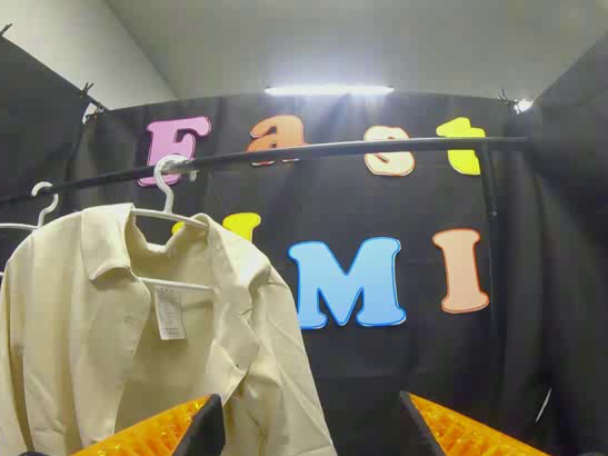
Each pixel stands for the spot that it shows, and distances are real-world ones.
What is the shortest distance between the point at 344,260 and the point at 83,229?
80.4 cm

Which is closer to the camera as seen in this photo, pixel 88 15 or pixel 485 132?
pixel 485 132

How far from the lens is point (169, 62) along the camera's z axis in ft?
8.928

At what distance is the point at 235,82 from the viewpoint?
9.959 feet

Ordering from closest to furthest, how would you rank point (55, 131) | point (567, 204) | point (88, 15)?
1. point (567, 204)
2. point (55, 131)
3. point (88, 15)

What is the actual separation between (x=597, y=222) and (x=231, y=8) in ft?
8.822

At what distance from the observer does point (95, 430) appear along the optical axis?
296 millimetres

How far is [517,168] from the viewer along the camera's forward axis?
1.093 meters

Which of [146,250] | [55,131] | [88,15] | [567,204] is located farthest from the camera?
[88,15]

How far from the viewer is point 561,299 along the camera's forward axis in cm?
82.7

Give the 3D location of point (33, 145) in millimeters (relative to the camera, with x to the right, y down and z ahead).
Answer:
(-1025, -376, 1032)

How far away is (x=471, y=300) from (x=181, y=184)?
3.485 ft

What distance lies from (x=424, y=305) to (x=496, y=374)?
35.2 centimetres

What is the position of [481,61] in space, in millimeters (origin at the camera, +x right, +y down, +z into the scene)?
(1514, -1664, 2495)

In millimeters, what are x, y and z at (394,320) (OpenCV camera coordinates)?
(264, 307, 983)

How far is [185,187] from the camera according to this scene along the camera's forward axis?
120.0 centimetres

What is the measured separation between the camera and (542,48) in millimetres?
2142

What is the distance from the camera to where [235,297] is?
431 millimetres

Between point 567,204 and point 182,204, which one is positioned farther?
point 182,204

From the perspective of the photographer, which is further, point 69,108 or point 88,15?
point 88,15

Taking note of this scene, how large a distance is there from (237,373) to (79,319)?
205mm

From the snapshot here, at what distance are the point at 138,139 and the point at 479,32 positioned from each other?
2615mm

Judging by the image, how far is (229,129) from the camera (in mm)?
1276
